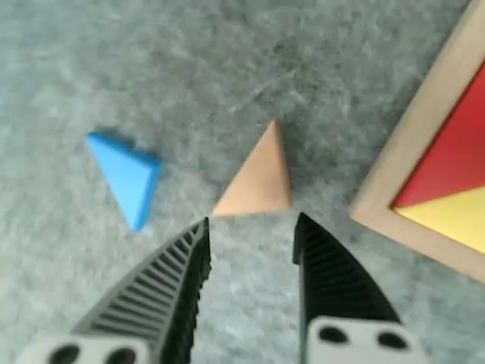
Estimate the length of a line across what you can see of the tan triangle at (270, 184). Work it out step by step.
Actual size ~ 2.6 cm
Edge pixels: (242, 166), (291, 199)
Size in pixels = sqrt((291 - 242)**2 + (199 - 166)**2) = 59 px
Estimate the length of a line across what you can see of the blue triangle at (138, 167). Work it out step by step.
Actual size ~ 2.9 cm
Edge pixels: (109, 183), (158, 158)
Size in pixels = sqrt((158 - 109)**2 + (183 - 158)**2) = 55 px
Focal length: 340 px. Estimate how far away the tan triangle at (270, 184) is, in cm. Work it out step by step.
Depth = focal length * actual size / size in pixels = 340 * 2.6 / 59 = 15.0 cm
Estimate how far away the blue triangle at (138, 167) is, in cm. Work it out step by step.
Depth = focal length * actual size / size in pixels = 340 * 2.9 / 55 = 17.9 cm
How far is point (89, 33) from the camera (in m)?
0.160
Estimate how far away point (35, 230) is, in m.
0.212
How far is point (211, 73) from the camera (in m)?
0.147
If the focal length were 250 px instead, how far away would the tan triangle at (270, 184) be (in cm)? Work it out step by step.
Depth = focal length * actual size / size in pixels = 250 * 2.6 / 59 = 11.0 cm
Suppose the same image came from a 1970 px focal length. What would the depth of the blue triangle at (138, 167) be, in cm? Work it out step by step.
Depth = focal length * actual size / size in pixels = 1970 * 2.9 / 55 = 103.9 cm
